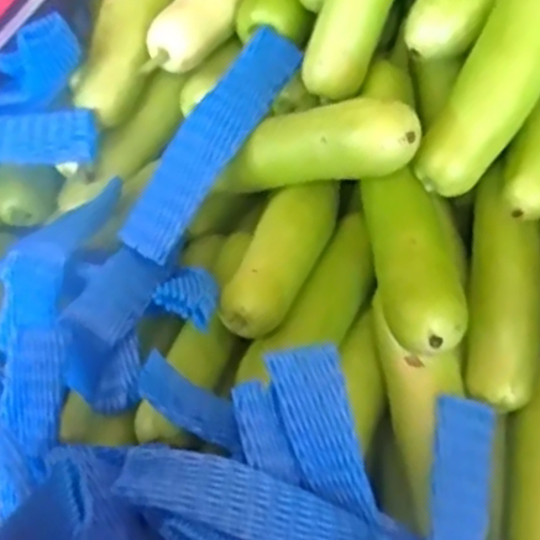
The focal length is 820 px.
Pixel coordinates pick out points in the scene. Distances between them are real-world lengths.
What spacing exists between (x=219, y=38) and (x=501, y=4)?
0.841ft

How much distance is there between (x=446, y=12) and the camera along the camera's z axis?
66.9 centimetres

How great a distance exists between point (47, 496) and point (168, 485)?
0.080 meters

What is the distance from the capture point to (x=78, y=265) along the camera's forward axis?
685 millimetres

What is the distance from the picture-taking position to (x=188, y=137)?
70.1 cm

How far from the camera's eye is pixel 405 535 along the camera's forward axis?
0.621 meters

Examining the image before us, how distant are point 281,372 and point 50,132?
0.345 metres

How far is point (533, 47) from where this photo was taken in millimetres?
628

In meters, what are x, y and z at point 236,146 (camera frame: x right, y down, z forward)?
(-0.030, -0.103, 0.704)

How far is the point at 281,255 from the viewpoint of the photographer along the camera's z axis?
66.8 cm

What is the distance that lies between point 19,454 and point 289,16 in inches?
18.05

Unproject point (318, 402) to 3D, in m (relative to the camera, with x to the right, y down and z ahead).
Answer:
(0.033, 0.095, 0.581)

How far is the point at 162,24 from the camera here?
747mm

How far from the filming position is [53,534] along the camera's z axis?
520mm

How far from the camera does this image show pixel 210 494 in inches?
21.15

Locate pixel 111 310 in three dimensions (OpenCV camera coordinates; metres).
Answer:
(-0.130, 0.034, 0.658)
